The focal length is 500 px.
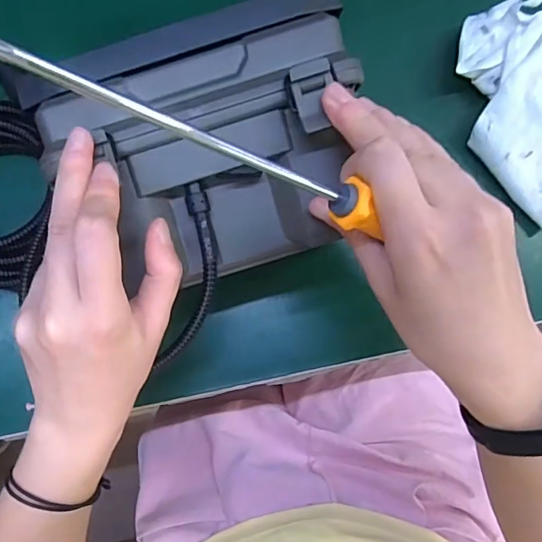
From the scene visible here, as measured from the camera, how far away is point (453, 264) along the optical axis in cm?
23.3

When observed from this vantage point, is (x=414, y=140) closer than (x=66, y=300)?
No

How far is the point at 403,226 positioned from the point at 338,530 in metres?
0.279

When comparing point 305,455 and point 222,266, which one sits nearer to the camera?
point 222,266

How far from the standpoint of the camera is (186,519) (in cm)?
43.6

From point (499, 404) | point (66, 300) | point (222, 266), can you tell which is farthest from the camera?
point (222, 266)

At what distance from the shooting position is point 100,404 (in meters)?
0.251

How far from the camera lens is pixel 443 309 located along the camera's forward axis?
241 millimetres

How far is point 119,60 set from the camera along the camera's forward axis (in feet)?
0.927

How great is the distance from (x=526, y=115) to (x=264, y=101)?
0.204 m

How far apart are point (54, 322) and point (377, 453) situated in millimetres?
338

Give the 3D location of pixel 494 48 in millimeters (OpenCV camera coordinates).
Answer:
(148, -141, 389)

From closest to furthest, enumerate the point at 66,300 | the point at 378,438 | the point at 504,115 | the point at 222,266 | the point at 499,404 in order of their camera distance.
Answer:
the point at 66,300
the point at 499,404
the point at 222,266
the point at 504,115
the point at 378,438

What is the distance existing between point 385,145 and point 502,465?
215 millimetres

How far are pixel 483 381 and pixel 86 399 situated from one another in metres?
0.201

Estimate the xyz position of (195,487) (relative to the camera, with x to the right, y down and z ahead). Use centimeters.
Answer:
(-7.4, 21.0, 44.7)

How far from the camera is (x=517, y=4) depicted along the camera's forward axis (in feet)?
1.296

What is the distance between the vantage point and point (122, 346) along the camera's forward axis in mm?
240

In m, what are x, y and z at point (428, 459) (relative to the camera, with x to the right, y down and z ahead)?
(0.144, 0.179, 0.453)

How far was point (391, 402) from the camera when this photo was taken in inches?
18.69

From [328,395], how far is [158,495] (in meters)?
0.198

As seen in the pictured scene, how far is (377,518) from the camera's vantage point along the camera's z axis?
15.93 inches

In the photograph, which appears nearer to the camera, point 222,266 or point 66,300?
point 66,300
